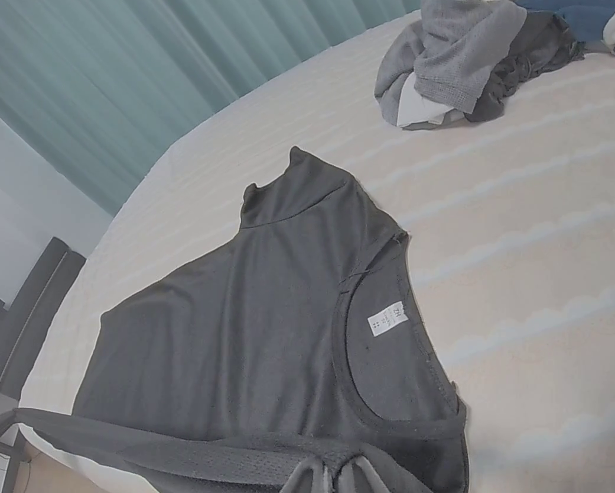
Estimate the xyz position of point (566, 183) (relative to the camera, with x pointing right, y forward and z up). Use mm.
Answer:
(236, 229, 67)

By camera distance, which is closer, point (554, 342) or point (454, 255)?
point (554, 342)

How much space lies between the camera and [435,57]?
332 millimetres

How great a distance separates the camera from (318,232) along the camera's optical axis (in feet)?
1.169

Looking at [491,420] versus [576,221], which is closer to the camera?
[491,420]

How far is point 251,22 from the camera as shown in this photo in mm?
1305

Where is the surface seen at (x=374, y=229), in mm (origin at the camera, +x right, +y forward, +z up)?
(66, 302, 18)

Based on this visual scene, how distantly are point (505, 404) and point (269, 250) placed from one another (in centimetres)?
30.6

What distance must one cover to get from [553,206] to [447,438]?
214mm

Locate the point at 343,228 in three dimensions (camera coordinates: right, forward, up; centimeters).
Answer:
(3.9, 33.4, 2.0)

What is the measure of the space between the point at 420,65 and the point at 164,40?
1588mm

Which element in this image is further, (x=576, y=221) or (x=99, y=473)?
(x=99, y=473)

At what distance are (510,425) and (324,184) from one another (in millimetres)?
345

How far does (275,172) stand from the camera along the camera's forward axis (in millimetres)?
556

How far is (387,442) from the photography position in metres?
0.172

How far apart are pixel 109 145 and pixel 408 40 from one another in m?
2.157

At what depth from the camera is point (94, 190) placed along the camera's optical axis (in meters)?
2.251

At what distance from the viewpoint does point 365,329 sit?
243 mm

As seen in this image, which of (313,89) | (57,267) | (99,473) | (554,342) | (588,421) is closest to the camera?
(588,421)

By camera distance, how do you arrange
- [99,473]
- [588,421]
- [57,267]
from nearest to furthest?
[588,421]
[99,473]
[57,267]

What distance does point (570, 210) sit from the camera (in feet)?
0.693

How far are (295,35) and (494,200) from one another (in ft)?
4.793

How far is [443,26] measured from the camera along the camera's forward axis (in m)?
0.338
